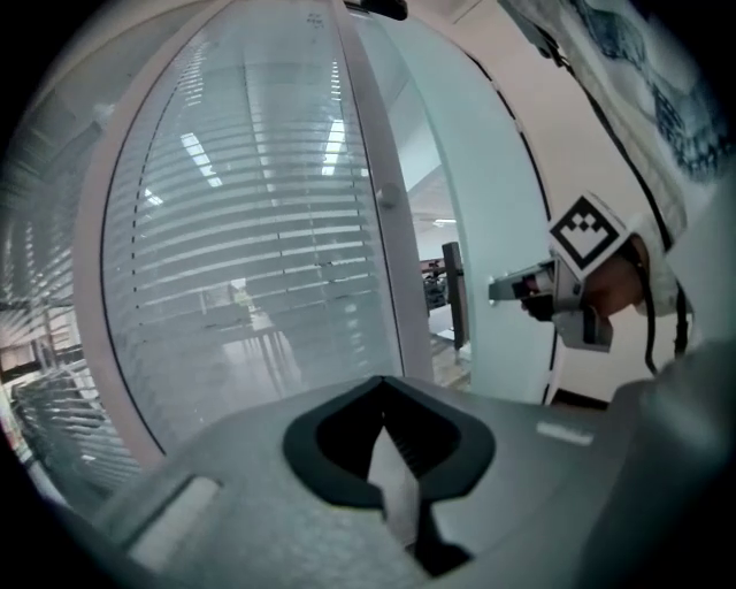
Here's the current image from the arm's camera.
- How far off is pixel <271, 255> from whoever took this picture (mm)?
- 162 millimeters
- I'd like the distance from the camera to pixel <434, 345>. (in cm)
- 205.2 centimeters
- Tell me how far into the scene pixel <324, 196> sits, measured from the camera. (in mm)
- 185 millimeters
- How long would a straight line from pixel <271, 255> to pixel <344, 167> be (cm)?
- 14.3 centimeters
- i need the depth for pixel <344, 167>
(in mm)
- 193 millimeters
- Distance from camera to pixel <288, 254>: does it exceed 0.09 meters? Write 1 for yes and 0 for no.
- 1
